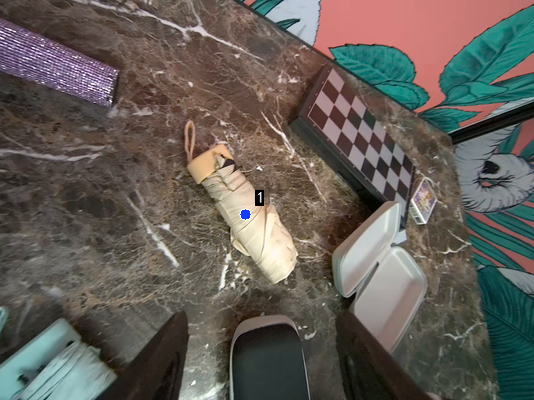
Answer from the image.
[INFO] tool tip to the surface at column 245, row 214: 15.1 cm
